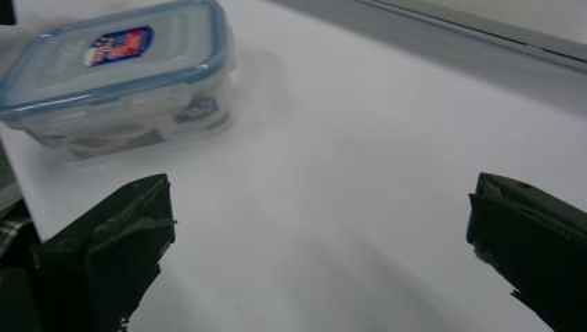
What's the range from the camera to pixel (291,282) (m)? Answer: 0.133
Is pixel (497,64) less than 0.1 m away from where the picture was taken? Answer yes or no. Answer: no
